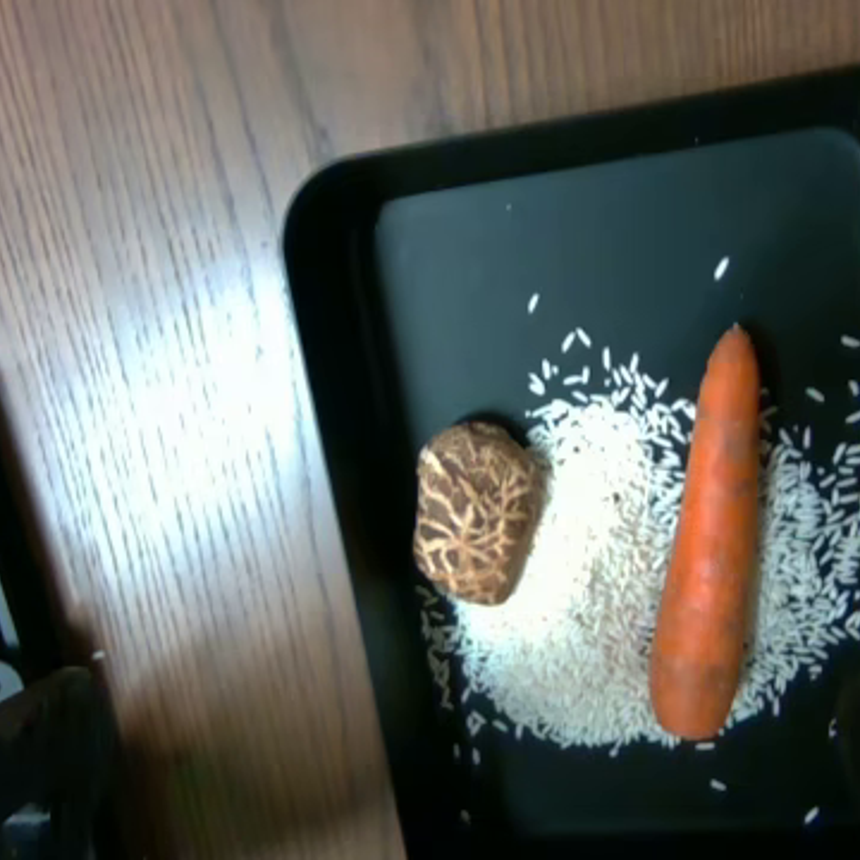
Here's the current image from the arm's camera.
Quick check: width of the carrot at (701, 617)?

I'd say 2.4 cm.

Give an estimate of the overall length of the carrot at (701, 617).

That's around 13.4 cm.

